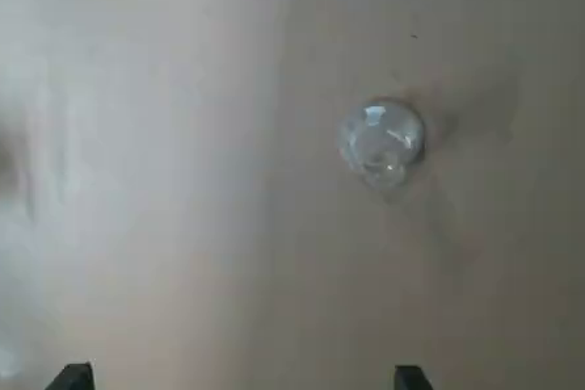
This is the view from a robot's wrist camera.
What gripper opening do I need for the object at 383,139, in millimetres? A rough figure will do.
Somewhere near 94 millimeters.
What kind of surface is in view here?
A plain, smooth greyish-beige surface
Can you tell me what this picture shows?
A small, clear, shiny rounded object sits on a plain greyish-beige surface, with two dark gripper tips showing at the bottom edge.
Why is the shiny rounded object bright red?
It isn't red; it's clear and colourless.
